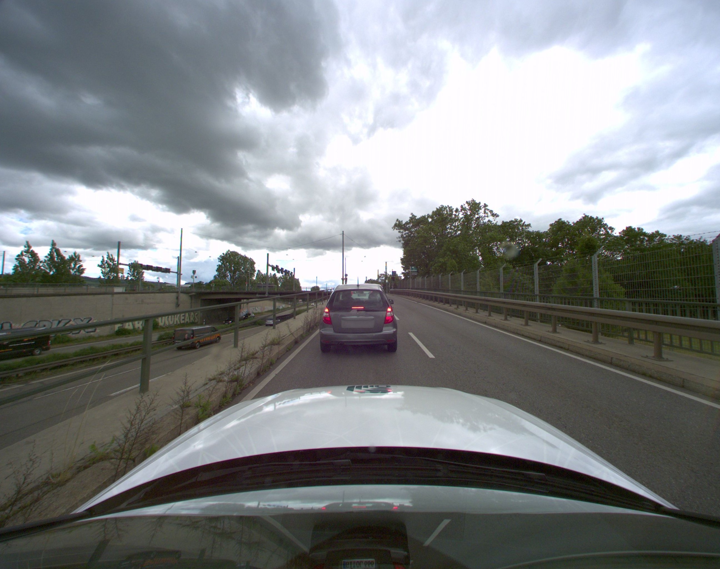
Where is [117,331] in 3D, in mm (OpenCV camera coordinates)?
(-34011, 6513, 37064)

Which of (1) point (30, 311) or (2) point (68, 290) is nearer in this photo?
(1) point (30, 311)

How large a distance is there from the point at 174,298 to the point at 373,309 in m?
55.7

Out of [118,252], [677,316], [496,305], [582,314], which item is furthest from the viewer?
[118,252]

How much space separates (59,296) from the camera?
30.3 meters

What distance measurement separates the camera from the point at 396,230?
143ft

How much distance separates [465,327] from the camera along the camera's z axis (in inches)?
369

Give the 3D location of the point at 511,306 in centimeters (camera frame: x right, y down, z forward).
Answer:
(527, 82, 968)

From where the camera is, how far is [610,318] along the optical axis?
5.73m

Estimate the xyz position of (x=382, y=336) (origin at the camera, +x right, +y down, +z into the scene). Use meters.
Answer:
(0.37, 1.12, 5.72)

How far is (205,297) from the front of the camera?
5635 cm

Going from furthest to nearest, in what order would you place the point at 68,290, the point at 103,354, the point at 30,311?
the point at 68,290 → the point at 30,311 → the point at 103,354

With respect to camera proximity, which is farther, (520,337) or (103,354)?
(103,354)

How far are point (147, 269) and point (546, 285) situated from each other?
8055 cm

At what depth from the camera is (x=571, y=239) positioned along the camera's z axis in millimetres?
54982

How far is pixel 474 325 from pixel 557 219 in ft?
228

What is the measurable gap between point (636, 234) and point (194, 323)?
295ft

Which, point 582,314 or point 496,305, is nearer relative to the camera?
point 582,314

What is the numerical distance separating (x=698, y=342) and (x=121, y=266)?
79.0 meters

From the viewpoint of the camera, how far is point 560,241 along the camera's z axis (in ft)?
186

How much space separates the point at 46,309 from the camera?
29.0 m

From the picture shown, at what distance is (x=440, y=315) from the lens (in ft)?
41.9

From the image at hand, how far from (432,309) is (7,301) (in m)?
39.5
